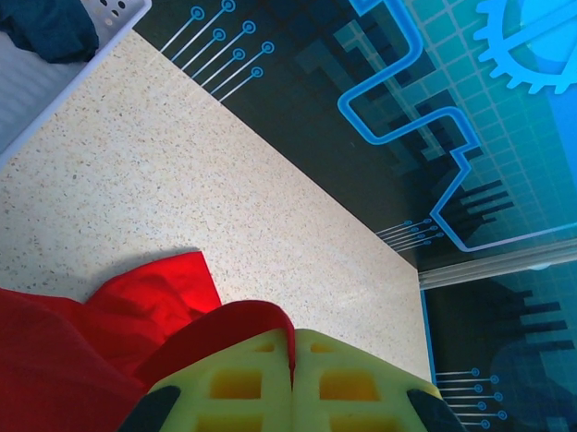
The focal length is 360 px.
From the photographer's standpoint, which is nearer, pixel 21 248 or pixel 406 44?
pixel 21 248

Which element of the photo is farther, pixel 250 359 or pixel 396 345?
pixel 396 345

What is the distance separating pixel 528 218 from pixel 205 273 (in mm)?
723

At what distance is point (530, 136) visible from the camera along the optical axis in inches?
23.49

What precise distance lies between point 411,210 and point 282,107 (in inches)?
15.30

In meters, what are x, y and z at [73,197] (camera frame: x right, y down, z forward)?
(-0.211, -0.019, 0.350)

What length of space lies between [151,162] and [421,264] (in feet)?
2.647

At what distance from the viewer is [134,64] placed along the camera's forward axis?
463mm

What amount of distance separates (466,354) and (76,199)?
36.39 inches

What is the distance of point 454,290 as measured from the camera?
0.988 metres

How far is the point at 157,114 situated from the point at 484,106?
1.588ft

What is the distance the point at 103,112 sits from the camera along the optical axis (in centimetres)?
40.5

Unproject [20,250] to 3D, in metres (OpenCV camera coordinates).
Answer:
(-0.228, 0.030, 0.303)

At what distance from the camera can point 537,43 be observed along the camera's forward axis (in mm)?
468

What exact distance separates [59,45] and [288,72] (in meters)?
0.287

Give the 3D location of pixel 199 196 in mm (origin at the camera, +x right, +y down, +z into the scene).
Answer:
(-119, -26, 479)

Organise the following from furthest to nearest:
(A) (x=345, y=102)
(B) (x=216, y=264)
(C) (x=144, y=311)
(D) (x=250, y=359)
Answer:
1. (A) (x=345, y=102)
2. (B) (x=216, y=264)
3. (C) (x=144, y=311)
4. (D) (x=250, y=359)

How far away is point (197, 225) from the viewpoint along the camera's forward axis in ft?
1.511

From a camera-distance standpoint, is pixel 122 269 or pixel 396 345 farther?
pixel 396 345

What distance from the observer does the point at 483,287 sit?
0.942 m

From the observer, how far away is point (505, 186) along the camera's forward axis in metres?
0.709

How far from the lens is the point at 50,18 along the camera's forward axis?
0.359m

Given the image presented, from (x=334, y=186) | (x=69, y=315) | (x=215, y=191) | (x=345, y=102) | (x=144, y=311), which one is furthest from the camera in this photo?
(x=334, y=186)
